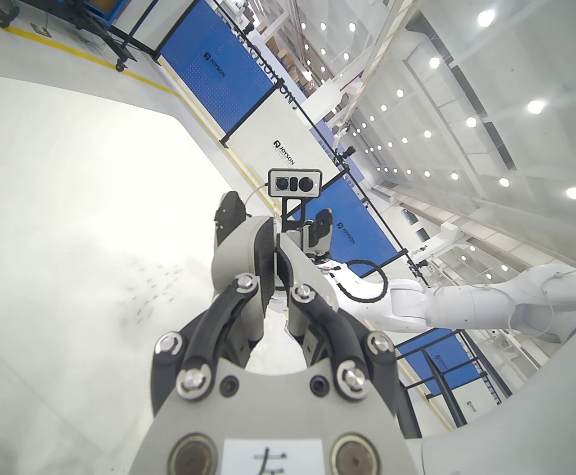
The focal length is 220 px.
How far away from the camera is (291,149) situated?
267.0 cm

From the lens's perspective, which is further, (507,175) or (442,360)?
(507,175)

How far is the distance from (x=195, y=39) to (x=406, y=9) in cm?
302.5

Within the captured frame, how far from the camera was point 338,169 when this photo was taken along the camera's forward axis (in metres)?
2.68

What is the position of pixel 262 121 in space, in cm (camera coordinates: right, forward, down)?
(-22.2, 267.0, -145.6)

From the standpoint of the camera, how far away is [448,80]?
3321 mm

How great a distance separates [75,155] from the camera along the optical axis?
29.1cm

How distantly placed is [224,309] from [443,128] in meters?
5.63

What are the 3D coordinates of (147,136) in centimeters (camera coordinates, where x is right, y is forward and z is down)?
(-29.5, 46.4, -22.6)

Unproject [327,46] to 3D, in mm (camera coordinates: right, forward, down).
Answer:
(1141, 4942, -4608)

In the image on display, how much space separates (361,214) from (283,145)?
1.31 meters

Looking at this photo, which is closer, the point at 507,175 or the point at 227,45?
the point at 227,45

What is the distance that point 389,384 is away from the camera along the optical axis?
0.06 metres

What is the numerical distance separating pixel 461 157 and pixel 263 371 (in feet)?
18.52

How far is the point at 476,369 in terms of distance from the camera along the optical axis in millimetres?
2603

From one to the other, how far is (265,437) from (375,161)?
6958mm

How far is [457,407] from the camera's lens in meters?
1.22

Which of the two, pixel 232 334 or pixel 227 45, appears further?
pixel 227 45

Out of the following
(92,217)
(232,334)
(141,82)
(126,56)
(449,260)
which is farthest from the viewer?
(449,260)

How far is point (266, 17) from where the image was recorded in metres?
4.74

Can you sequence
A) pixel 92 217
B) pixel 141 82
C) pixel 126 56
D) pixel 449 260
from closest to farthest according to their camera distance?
pixel 92 217 < pixel 126 56 < pixel 141 82 < pixel 449 260

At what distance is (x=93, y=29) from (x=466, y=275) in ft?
23.81

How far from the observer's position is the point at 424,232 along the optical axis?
5488mm
